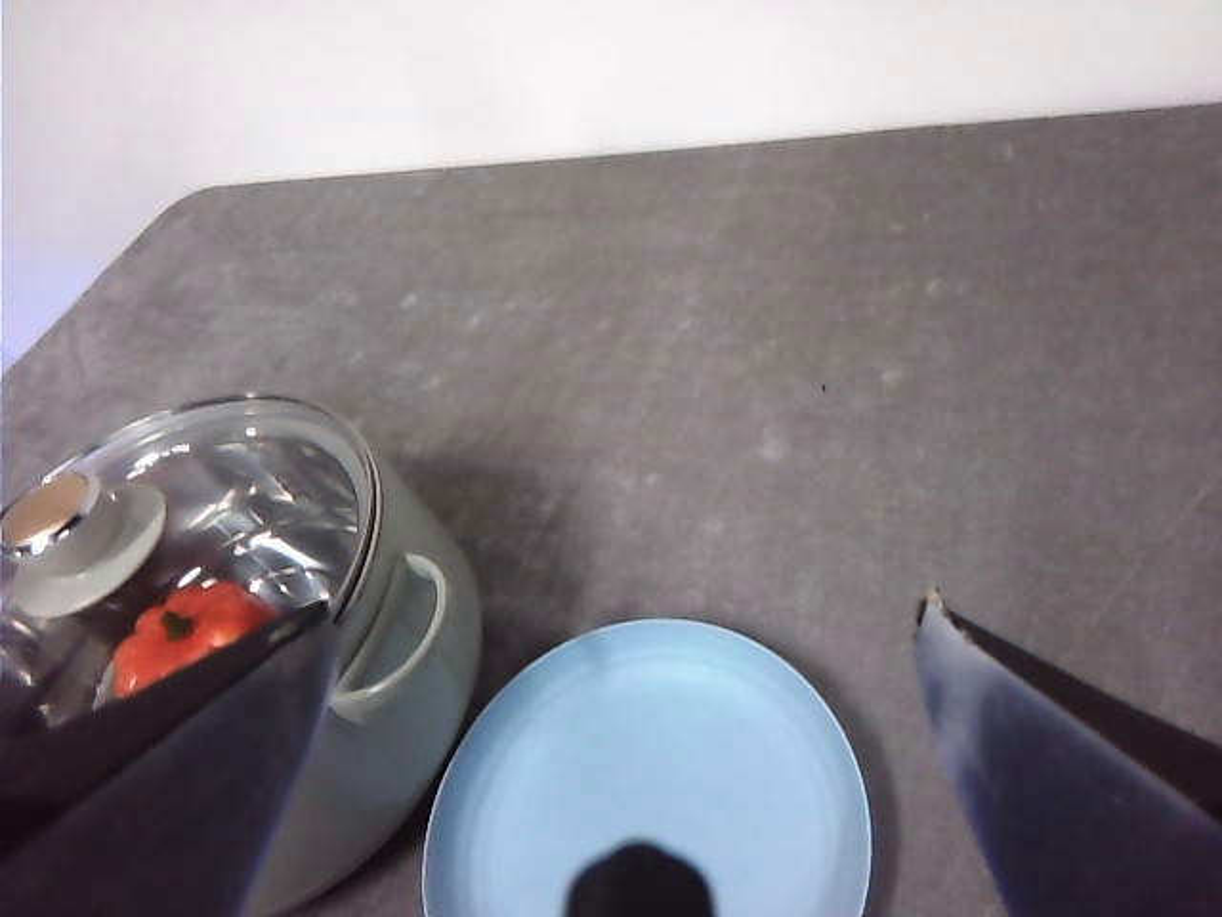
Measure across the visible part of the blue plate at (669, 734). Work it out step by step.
Actual span ≈ 19.2 cm
Edges: (449, 767), (858, 767)
Span in pixels = 858 - 449 = 409 px
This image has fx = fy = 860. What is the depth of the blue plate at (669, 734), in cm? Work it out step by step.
Distance from the camera = focal length × actual span / span in pixels = 860 × 19.2 / 409 = 40.4 cm
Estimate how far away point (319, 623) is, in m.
0.12
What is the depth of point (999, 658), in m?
0.11
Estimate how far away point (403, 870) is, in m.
0.42
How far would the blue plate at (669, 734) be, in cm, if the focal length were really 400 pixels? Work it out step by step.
Distance from the camera = focal length × actual span / span in pixels = 400 × 19.2 / 409 = 18.8 cm
